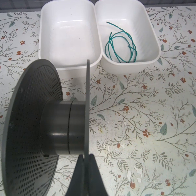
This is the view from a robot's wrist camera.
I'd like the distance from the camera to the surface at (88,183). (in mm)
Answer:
70 millimeters
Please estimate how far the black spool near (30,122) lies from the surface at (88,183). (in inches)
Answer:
3.2 inches
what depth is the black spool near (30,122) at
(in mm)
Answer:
109 millimeters
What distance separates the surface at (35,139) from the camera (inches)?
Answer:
4.5 inches
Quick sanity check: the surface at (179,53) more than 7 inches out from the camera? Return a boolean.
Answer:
True
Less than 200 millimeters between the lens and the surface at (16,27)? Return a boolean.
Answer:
False
